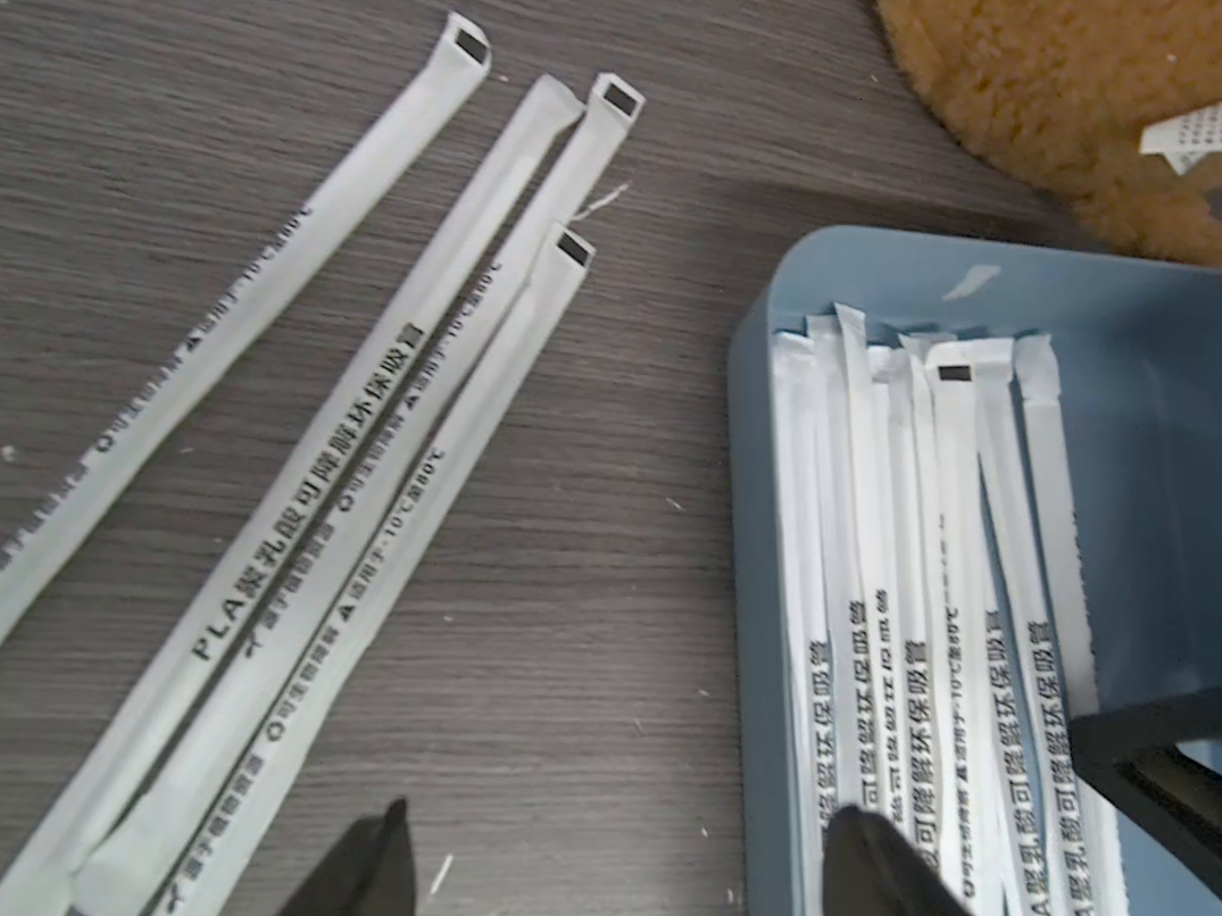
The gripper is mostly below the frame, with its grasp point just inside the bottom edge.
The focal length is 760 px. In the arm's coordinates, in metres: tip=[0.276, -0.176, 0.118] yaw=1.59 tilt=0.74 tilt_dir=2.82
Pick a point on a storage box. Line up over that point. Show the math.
Storage box: at (1202, 530)
Where the gripper would land: (481, 738)
Error right in the picture: about 0.231 m
Error up in the picture: about 0.054 m
Picture right, in the arm's axes = (cos(yaw), sin(yaw)) = (cos(1.59), sin(1.59)) = (-0.019, 1.000)
Picture up, in the arm's axes = (-sin(yaw), cos(yaw)) = (-1.000, -0.019)
Move = error right * picture right + error up * picture up = 0.231 * (-0.019, 1.000) + 0.054 * (-1.000, -0.019) = (-0.058, 0.230) m
Goal = tip + move = (0.276, -0.176) + (-0.058, 0.230) = (0.218, 0.054) m
Length of the move = sqrt((-0.058)^2 + 0.230^2) = 0.237 m
Lined up already (within 0.02 m)? 0.237 >= 0.02, so no
